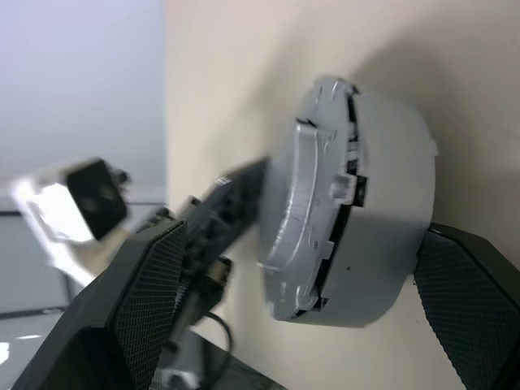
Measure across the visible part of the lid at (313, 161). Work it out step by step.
Physical size: about 7.5 cm
Opposite edges: (284, 318), (329, 77)
Size in the image = sqrt((329 - 284)^2 + (318 - 77)^2) = 245 px
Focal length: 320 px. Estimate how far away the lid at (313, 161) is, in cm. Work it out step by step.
Distance from the camera = focal length * physical size / size in the image = 320 * 7.5 / 245 = 9.8 cm
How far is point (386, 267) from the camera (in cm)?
8.6
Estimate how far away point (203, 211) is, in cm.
16.3
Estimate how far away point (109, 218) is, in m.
0.174
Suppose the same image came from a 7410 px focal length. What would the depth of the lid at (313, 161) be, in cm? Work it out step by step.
Distance from the camera = focal length * physical size / size in the image = 7410 * 7.5 / 245 = 226.8 cm
